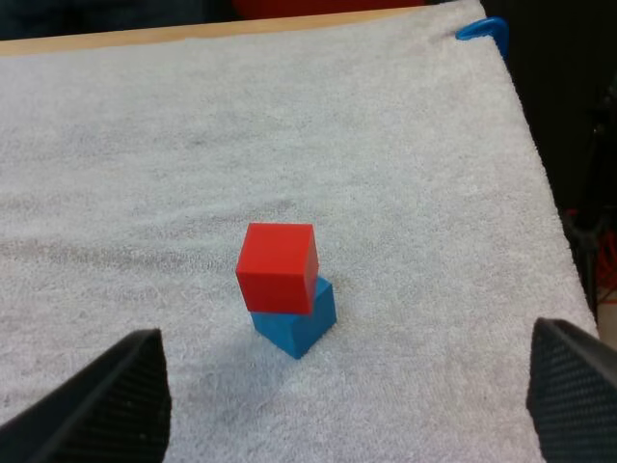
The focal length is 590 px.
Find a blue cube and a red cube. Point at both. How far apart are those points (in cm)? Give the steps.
Blue cube: at (292, 333), depth: about 35.8 cm
Red cube: at (277, 262), depth: about 33.0 cm
Offset in the image plane: about 4.5 cm
Depth offset = 35.8 - 33.0 = 2.8 cm
Straight-line distance = sqrt(offset in the image plane^2 + depth offset^2) = sqrt(4.5^2 + 2.8^2) = 5.3 cm
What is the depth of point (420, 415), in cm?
34.4
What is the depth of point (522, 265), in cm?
41.3
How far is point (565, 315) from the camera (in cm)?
38.1
